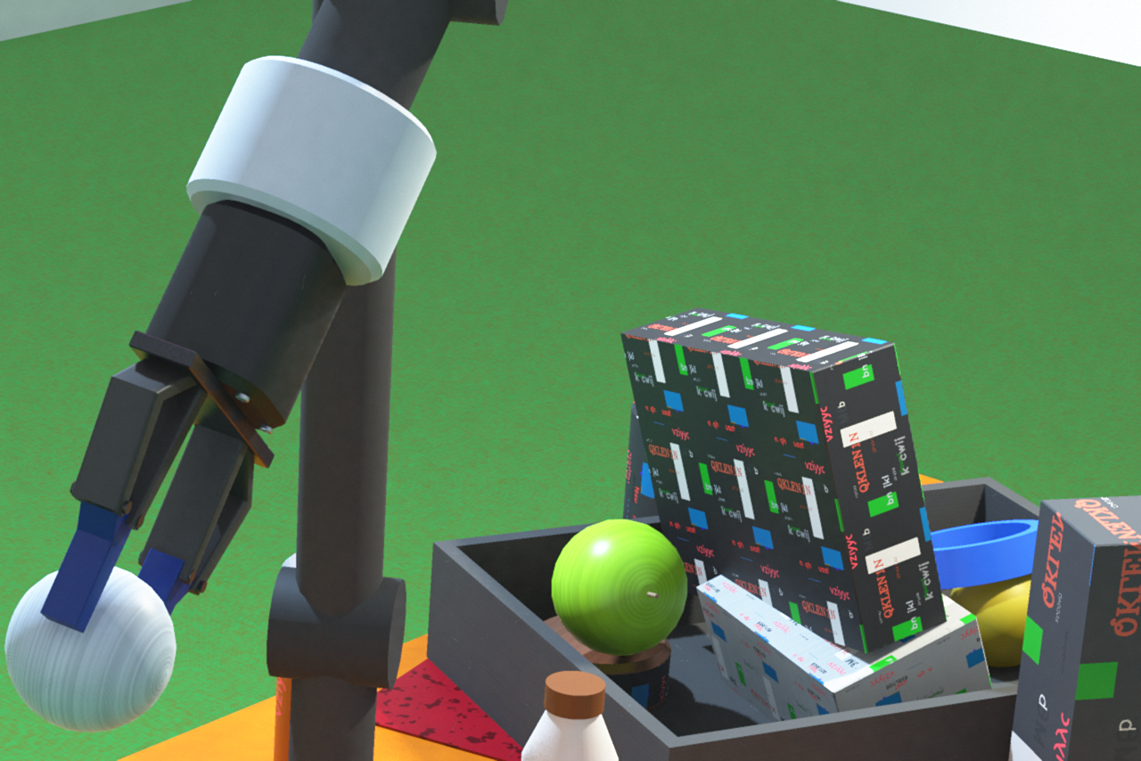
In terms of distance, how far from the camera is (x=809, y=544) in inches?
69.48

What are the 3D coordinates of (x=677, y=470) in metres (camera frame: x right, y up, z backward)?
(0.064, -0.054, -1.882)

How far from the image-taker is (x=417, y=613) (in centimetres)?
363.9

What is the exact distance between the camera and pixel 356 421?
1.547m

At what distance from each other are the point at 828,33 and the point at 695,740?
532.7 cm

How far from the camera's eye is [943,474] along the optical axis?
4.213m

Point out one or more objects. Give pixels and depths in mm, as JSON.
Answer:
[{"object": "box", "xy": [788, 470], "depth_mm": 1762}]

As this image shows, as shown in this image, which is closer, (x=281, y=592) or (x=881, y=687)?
(x=281, y=592)

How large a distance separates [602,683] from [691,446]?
31.6 cm

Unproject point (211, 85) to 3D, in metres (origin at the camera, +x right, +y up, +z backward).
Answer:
(-0.686, 0.563, -6.014)

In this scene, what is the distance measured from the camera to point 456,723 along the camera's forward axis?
1.822 m

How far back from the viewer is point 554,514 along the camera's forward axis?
13.030ft

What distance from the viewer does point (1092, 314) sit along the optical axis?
195.76 inches

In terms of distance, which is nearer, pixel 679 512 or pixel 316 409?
pixel 316 409

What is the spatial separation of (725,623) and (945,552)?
0.510ft

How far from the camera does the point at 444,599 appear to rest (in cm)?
187.7

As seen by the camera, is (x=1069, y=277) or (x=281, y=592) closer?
(x=281, y=592)

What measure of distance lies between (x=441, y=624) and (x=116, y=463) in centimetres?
87.6
